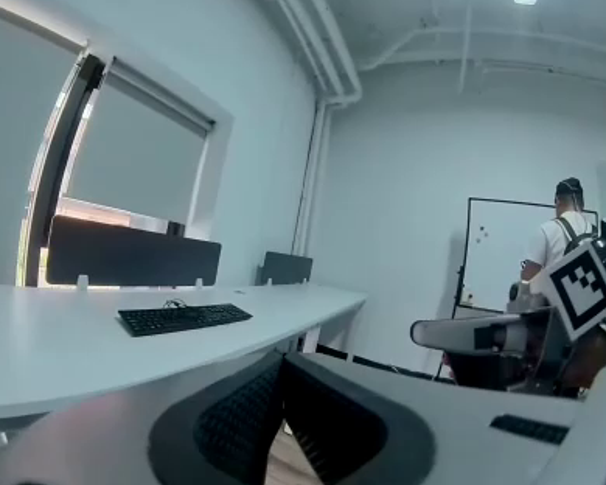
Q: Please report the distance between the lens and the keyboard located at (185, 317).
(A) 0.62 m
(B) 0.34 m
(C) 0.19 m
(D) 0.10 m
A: (A) 0.62 m
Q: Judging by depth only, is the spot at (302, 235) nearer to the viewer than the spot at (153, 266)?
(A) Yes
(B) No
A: (B) No
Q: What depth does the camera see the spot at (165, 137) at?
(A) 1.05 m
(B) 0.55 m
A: (A) 1.05 m
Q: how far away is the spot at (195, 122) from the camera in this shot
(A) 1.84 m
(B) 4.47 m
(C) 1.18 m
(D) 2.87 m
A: (C) 1.18 m
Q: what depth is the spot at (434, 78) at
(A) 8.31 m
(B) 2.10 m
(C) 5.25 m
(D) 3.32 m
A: (B) 2.10 m
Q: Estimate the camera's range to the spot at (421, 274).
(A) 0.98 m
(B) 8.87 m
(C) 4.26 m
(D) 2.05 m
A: (D) 2.05 m
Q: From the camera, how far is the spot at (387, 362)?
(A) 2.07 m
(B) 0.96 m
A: (A) 2.07 m
